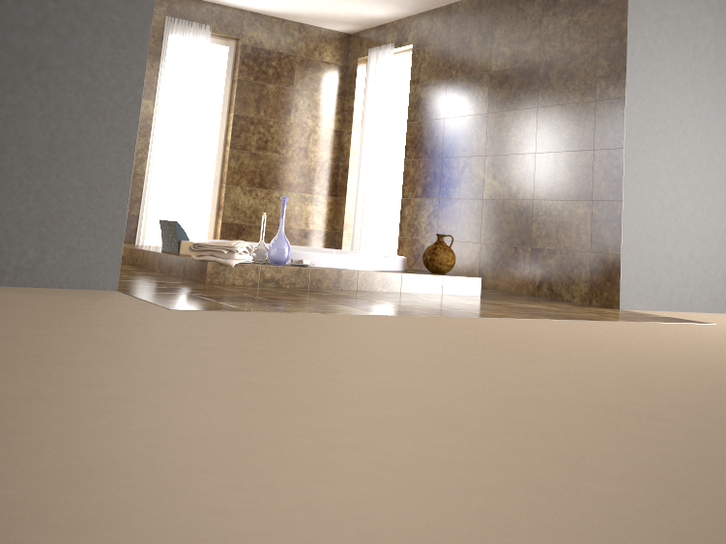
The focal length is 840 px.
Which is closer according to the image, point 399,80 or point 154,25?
point 154,25

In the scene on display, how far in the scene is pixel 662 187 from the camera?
588 centimetres

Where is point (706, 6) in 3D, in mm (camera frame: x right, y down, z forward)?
(2608, -1983, 6070)

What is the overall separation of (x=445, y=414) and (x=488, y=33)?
222 inches

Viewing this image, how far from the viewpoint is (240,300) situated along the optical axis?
156 inches

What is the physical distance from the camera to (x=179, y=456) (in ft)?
4.31

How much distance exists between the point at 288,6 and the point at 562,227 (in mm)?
3575

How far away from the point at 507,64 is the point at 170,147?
3271 millimetres

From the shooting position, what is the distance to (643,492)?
53.0 inches

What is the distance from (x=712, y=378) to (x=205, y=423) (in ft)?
5.84

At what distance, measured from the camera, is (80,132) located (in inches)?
147

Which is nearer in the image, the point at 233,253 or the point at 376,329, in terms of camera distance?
the point at 376,329

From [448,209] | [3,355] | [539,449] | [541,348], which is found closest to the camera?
[539,449]

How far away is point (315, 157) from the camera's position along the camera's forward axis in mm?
8726

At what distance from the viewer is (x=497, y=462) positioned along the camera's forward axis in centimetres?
145

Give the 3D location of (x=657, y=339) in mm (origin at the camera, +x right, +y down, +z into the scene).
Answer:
(1291, 283, 3817)

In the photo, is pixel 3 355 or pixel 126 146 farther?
pixel 126 146

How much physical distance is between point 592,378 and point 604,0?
13.6 feet

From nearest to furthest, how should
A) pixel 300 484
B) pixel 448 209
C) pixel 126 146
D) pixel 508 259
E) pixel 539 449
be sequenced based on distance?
pixel 300 484, pixel 539 449, pixel 126 146, pixel 508 259, pixel 448 209

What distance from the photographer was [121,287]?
4098 mm

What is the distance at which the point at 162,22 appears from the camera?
7710 mm

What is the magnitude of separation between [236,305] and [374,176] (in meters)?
4.70

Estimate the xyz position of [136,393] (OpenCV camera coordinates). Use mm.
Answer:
(-443, 230, 1727)
